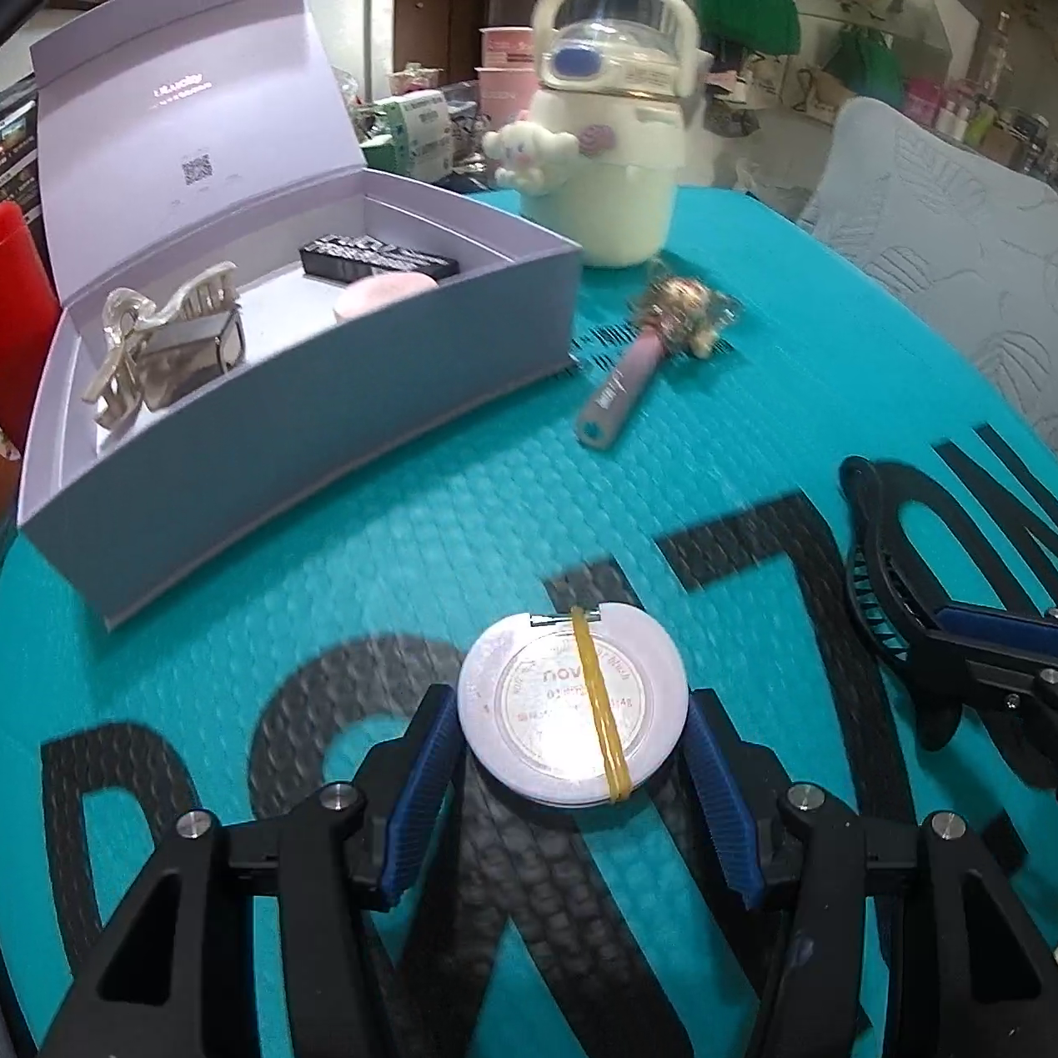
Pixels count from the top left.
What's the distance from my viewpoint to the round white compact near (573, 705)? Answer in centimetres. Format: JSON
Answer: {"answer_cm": 11.0}
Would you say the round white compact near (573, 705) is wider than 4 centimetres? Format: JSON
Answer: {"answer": true}
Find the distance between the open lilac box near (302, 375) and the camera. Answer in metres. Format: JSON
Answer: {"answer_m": 0.131}
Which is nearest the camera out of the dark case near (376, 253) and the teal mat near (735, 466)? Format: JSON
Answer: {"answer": "teal mat"}
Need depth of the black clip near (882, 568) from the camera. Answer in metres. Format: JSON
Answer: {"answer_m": 0.141}
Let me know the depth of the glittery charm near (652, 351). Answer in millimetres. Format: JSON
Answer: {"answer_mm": 204}
